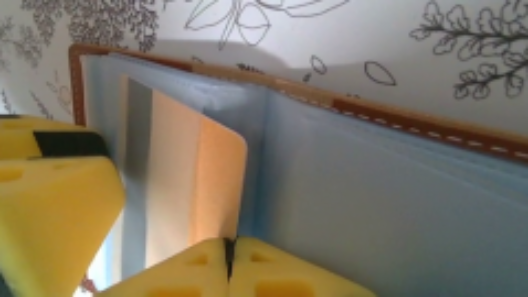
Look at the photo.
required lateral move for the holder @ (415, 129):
Right.
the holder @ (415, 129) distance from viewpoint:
3 in.
